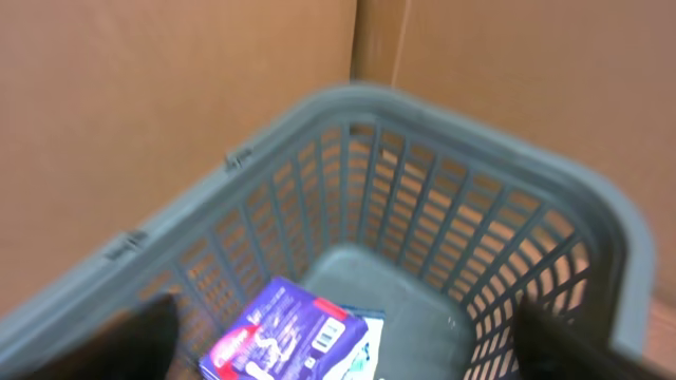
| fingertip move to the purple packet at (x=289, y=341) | 5 centimeters to the left / 21 centimeters down / 17 centimeters forward |
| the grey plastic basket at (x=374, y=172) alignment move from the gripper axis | 4 centimeters to the right / 9 centimeters down |
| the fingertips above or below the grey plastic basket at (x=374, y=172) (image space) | below |
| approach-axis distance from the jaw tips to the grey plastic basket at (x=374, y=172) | 30 centimeters |
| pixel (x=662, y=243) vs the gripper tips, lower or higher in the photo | higher |
